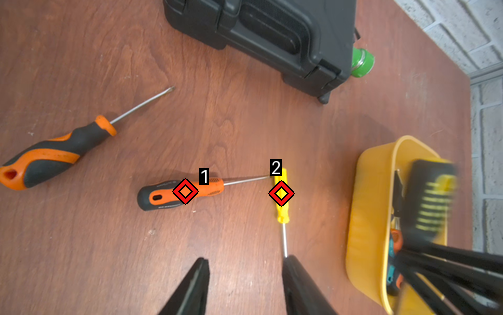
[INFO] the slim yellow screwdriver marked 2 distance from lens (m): 0.237
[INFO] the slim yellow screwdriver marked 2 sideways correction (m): right by 0.045
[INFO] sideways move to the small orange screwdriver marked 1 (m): left by 0.062
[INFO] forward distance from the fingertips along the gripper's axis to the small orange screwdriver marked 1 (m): 0.085
